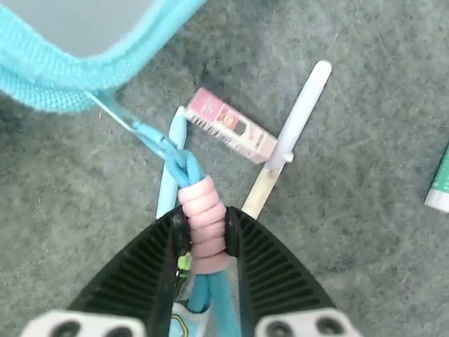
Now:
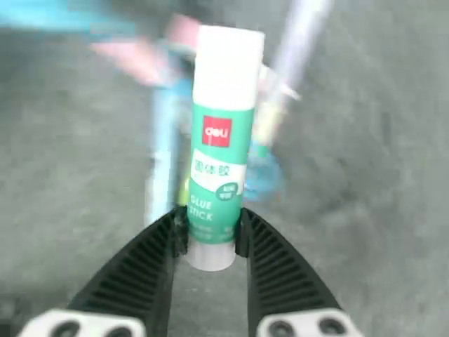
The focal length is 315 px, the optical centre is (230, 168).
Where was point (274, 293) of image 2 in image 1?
on the gripper
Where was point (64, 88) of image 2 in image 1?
[56, 141]
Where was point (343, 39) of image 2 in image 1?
[337, 100]
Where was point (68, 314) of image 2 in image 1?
on the gripper
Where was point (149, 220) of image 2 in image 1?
hidden
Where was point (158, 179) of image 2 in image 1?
hidden
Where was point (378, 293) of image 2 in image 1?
out of view
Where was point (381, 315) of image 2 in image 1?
out of view
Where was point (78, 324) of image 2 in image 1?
on the gripper
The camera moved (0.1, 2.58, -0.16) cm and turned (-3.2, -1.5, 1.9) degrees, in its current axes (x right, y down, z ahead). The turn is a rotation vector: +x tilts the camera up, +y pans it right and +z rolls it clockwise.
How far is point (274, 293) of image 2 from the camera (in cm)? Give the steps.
Same point in image 1: it moves with the camera, so can't triangulate
Depth ≈ 8.8 cm
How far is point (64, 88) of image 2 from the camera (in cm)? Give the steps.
Same point in image 1: (56, 141)
Lens distortion: small
Without the rotation = (56, 141) rotated by (3.2, 1.5, -1.9) degrees = (65, 129)
Parallax in y = 129 - 88 = 41 px
Pixels from centre = 129 - 168 = -39 px
Depth = (focal length * move down - pixels from centre * move ahead) / parallax = (315 * 2.58 - (-39) * (-0.16)) / 41 = (812.7 - 6.24) / 41 = 806.46 / 41 = 19.7 cm
